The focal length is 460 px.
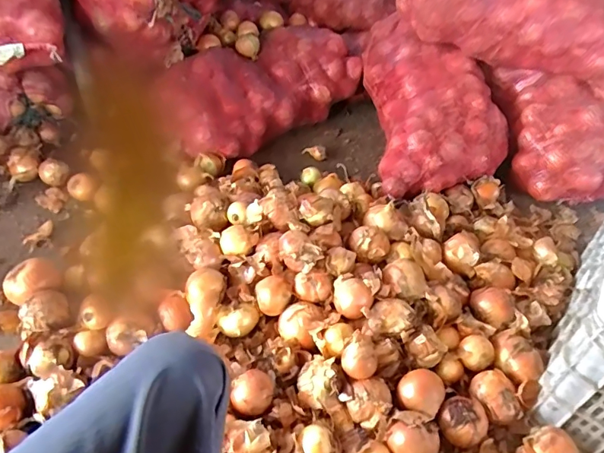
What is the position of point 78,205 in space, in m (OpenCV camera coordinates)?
(-0.564, -0.053, 1.152)

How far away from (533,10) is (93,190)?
1.105m

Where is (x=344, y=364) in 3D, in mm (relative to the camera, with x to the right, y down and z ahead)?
(73, 240, 793)

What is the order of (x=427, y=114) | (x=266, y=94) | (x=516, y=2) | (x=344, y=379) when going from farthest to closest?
(x=266, y=94), (x=427, y=114), (x=516, y=2), (x=344, y=379)

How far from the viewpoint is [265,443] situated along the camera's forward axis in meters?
0.705

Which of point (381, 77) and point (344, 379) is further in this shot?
point (381, 77)

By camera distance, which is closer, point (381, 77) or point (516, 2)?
point (516, 2)

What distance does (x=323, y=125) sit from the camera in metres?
1.487

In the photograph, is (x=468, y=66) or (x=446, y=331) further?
(x=468, y=66)

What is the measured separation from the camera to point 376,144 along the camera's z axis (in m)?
1.424

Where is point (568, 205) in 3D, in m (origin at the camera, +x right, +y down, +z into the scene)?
(0.712, -0.056, 1.219)

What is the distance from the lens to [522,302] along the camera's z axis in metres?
0.914

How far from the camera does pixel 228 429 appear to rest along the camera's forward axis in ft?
2.360

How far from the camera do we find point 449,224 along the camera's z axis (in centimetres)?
107.9

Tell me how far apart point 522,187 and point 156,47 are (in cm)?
105.8

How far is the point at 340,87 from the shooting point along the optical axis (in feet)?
4.595

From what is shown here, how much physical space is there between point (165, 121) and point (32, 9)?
40.4 cm

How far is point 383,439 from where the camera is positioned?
0.742 metres

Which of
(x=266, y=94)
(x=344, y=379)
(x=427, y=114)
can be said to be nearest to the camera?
(x=344, y=379)

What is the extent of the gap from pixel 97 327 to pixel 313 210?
0.471 m

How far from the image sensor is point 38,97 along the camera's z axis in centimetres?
123.1

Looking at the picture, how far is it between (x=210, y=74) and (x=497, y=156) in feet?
2.803

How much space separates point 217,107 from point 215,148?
153mm
